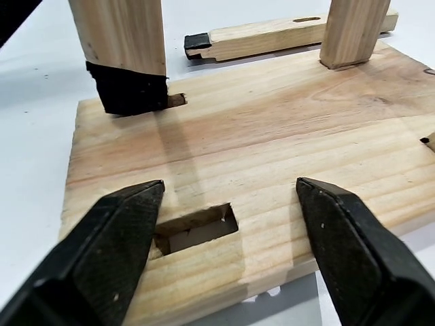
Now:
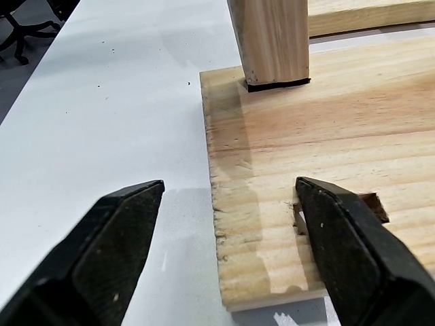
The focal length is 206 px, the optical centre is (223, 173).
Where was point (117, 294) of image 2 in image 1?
on the gripper
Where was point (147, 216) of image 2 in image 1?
on the gripper
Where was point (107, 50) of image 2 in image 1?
[48, 80]
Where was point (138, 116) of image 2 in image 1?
hidden
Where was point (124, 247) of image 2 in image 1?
on the gripper
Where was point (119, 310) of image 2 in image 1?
on the gripper
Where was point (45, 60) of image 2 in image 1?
out of view
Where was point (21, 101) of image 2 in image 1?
out of view
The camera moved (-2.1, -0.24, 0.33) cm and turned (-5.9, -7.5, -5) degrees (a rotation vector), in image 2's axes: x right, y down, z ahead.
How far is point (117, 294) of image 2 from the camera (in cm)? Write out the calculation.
Same point in image 1: it moves with the camera, so can't triangulate
Depth by eye ≈ 6.4 cm
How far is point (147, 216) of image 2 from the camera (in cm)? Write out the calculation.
Same point in image 1: it moves with the camera, so can't triangulate
Depth by eye ≈ 8.5 cm
